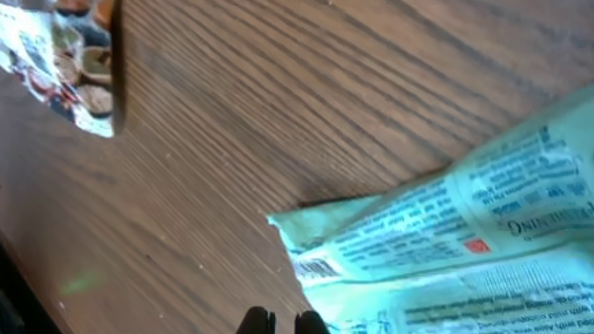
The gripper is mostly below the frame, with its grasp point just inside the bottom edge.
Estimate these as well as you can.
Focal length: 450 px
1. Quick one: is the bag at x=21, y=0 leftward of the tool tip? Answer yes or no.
Yes
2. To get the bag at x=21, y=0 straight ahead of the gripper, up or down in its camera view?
up
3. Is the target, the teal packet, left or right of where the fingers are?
right
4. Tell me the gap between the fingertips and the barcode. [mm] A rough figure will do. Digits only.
51
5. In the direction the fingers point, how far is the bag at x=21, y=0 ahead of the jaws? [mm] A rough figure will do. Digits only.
144
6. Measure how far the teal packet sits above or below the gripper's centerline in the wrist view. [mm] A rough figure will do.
up 5
